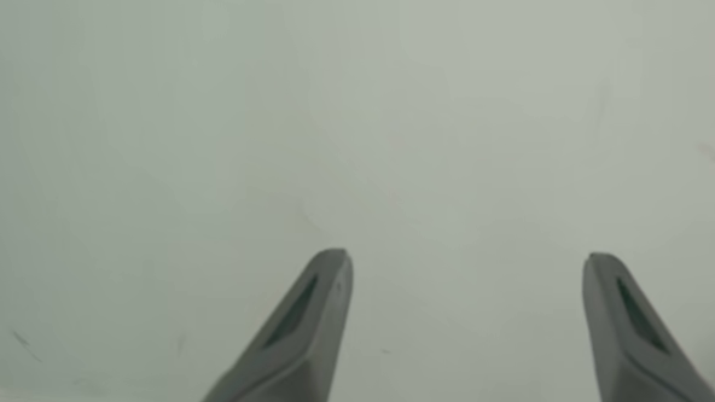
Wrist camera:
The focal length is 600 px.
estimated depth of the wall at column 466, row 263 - 64 centimeters.
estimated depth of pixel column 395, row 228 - 65 centimeters.
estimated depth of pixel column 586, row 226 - 57 centimeters.
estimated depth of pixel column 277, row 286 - 74 centimeters.
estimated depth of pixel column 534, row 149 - 57 centimeters.
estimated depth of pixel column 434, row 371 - 70 centimeters.
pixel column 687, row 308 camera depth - 56 centimeters.
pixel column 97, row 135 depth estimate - 75 centimeters.
